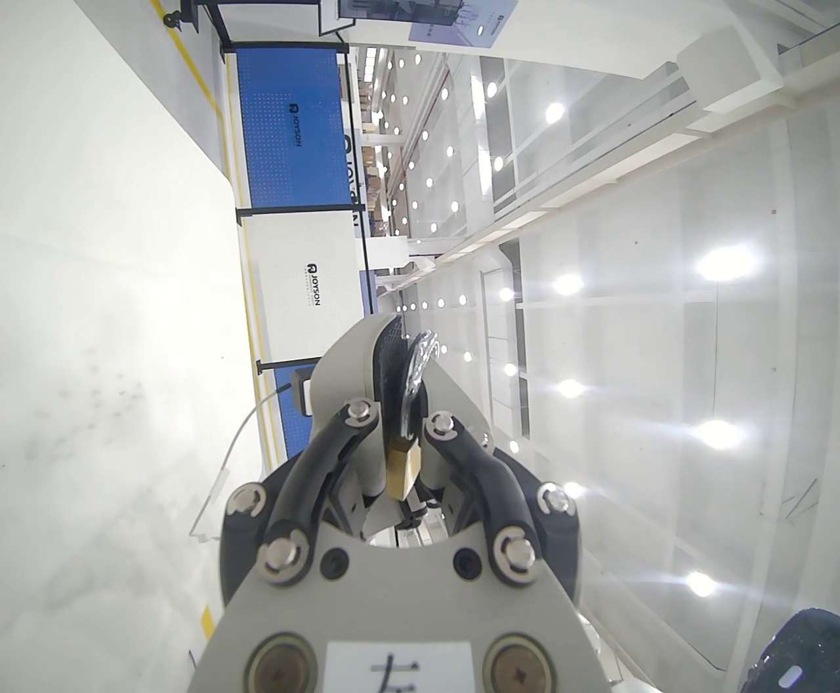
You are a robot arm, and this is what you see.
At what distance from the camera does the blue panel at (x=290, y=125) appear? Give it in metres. 2.680
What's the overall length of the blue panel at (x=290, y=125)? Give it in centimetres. 138.5
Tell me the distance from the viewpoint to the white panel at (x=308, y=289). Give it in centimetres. 290.3
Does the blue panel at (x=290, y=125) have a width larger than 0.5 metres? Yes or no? Yes.
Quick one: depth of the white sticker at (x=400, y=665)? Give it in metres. 0.046
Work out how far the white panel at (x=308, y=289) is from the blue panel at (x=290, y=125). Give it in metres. 1.448
